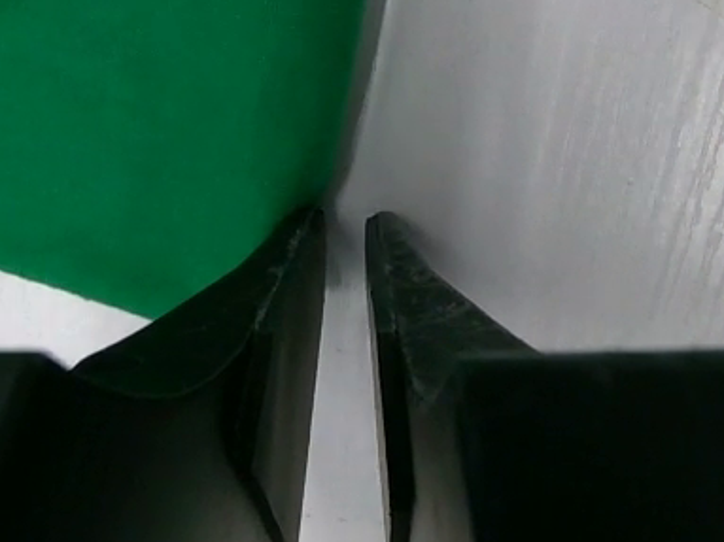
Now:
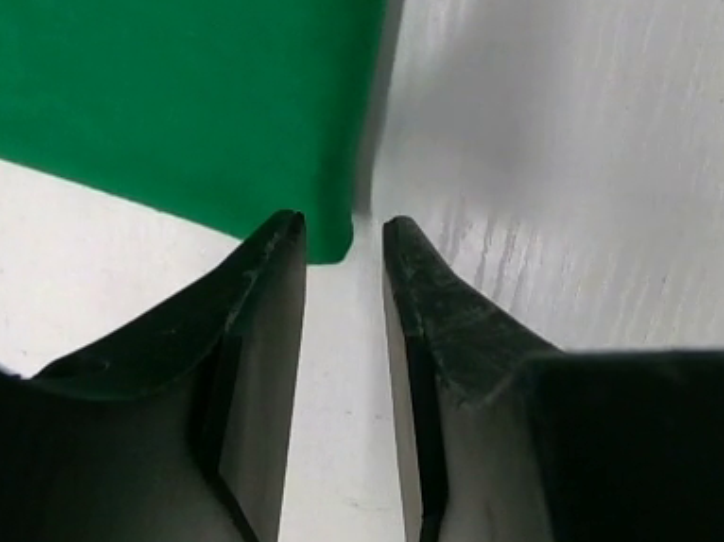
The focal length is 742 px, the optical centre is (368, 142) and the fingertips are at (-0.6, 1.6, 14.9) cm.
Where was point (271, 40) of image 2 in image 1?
[220, 105]
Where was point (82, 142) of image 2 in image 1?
out of view
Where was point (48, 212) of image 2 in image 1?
out of view
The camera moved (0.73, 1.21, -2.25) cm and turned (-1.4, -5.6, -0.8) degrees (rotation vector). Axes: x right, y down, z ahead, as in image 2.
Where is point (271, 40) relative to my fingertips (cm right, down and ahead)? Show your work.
Same point in image 1: (220, 105)
Lens distortion: small
Corrected for the turn = (220, 105) rotated by (1.4, 5.6, 0.8) degrees = (295, 86)
Shift in y = 86 - 40 = 46 px
Pixels from centre = 86 - 142 = -56 px
Depth = (focal length × move down - pixels from centre × move ahead) / shift = (742 × 1.21 - (-56) × (-2.25)) / 46 = (897.82 - 126) / 46 = 771.82 / 46 = 16.8 cm
Right of the camera = (x - centre x) × depth / focal length = (271 - 368) × 16.8 / 742 = -2.2 cm
Down from the camera = (y - centre y) × depth / focal length = (40 - 142) × 16.8 / 742 = -2.3 cm
From the fingertips = (right, down, depth) - fingertips = (-2.2, -2.3, 16.8) - (-0.6, 1.6, 14.9) = (-1.6, -3.9, 1.9) cm
Between the fingers? no
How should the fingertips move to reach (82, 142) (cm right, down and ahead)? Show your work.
Same point in image 1: out of view, so can't triangulate
Depth by eye ≈ 19.6 cm
Right of the camera = (x - centre x) × depth / focal length = (82 - 368) × 19.6 / 742 = -7.6 cm
Down from the camera = (y - centre y) × depth / focal length = (142 - 142) × 19.6 / 742 = 0.0 cm
From the fingertips = (right, down, depth) - fingertips = (-7.6, 0.0, 19.6) - (-0.6, 1.6, 14.9) = (-7.0, -1.6, 4.7) cm
Between the fingers? no
